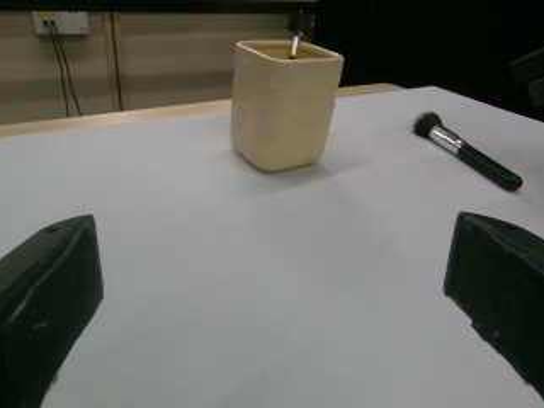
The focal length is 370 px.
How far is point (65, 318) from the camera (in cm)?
7.5
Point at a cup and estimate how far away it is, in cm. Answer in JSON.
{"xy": [284, 89], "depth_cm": 31.2}
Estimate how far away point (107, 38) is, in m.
1.372
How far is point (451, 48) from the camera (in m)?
1.135
